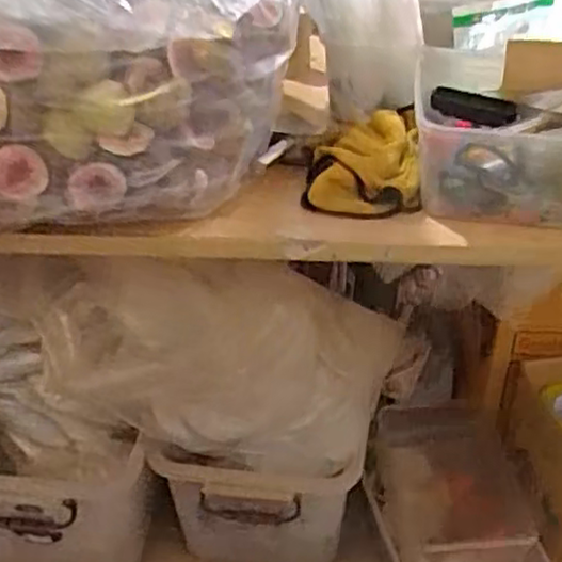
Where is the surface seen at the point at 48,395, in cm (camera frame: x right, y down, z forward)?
(-35.8, 17.9, 125.5)

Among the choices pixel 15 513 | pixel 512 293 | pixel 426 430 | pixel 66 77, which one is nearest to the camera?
pixel 66 77

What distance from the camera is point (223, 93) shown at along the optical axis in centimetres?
80.0

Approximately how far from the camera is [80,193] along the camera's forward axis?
76.8cm

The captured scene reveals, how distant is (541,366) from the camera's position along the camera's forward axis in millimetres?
1246

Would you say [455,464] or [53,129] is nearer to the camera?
[53,129]

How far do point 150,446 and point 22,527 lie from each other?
0.232m

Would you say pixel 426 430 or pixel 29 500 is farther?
pixel 426 430

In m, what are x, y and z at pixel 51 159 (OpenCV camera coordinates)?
(-0.209, -0.112, 0.751)

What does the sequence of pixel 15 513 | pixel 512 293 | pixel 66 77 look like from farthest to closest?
pixel 15 513 → pixel 512 293 → pixel 66 77

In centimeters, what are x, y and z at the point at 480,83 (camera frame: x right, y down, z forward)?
(25.0, -24.7, 95.3)

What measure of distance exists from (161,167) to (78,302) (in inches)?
16.24

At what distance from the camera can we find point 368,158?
916 mm

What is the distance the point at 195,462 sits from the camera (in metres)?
1.177

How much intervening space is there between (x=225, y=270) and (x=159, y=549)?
1.875ft

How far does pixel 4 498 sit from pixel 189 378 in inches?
14.59

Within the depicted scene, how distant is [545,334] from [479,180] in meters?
0.514

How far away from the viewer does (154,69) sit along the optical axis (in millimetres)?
751

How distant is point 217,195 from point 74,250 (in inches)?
6.39

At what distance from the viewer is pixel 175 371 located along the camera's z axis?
1.046 meters

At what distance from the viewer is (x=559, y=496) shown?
118.3cm

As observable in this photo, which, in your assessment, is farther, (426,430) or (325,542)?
(426,430)

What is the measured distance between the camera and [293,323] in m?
1.066
